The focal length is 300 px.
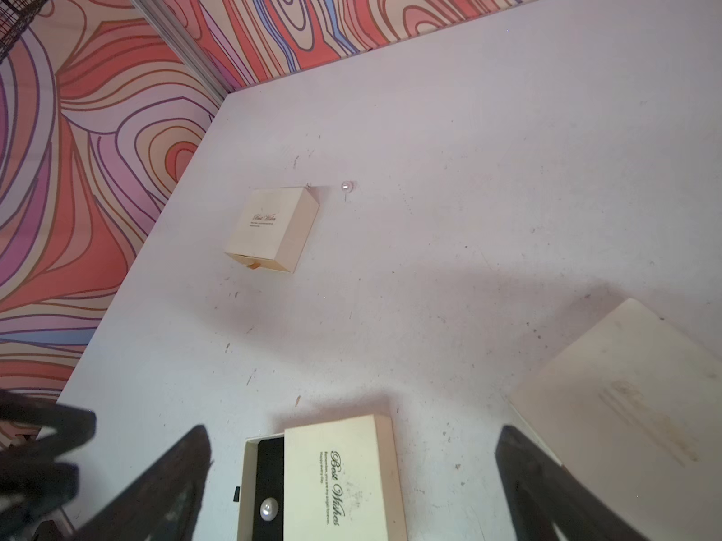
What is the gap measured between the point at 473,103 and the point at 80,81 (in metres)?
0.64

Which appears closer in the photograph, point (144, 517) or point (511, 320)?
point (144, 517)

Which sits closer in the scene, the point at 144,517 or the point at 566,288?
the point at 144,517

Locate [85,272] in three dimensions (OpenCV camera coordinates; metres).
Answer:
(-0.499, 0.003, 0.531)

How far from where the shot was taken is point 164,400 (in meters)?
0.36

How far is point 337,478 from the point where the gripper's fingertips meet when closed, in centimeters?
15.0

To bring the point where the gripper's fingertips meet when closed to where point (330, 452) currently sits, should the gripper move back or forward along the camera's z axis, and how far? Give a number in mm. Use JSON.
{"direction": "forward", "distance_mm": 130}

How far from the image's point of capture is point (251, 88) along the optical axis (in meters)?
0.64

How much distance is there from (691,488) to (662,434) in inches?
0.81

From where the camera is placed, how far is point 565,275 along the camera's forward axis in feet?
0.78

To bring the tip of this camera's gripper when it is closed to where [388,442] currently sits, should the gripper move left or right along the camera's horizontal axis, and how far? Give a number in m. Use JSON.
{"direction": "right", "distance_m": 0.022}

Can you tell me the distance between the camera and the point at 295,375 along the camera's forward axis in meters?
0.30

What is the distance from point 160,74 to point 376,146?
20.82 inches

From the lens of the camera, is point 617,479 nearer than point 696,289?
Yes

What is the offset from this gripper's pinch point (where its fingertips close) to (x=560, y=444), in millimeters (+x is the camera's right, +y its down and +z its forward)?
(112, 39, 75)

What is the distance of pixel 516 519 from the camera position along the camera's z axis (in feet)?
0.28

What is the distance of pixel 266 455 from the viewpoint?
26.1 centimetres

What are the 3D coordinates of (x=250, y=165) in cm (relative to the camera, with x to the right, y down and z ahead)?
(-18.9, -16.7, 50.9)

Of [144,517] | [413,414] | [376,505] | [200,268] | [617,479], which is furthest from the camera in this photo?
[200,268]

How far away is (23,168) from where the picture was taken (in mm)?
455

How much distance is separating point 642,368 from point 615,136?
196mm

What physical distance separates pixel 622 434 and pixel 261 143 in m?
0.56

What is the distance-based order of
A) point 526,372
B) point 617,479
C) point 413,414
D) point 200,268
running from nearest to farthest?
point 617,479, point 526,372, point 413,414, point 200,268

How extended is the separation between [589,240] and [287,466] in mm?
288

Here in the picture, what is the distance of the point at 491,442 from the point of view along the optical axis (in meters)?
0.21

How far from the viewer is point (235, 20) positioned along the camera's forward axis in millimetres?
569

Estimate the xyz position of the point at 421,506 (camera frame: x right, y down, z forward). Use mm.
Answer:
(42, 156, 216)
